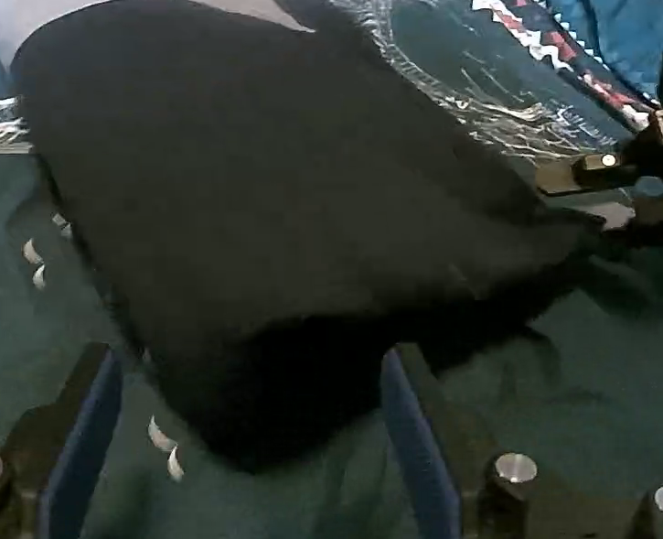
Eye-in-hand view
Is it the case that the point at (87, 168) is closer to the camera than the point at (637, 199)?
Yes.
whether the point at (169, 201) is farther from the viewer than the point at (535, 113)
No.
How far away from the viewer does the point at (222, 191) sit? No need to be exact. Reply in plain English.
Looks like 9 inches.
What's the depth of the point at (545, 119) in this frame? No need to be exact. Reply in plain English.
Roughly 18 inches.
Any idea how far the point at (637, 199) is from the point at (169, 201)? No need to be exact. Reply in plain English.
It's about 11 inches.
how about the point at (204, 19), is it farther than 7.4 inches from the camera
Yes.
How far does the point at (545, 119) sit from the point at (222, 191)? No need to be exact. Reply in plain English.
They're about 13 inches apart.
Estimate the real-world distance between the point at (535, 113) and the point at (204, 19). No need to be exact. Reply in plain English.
approx 11 inches
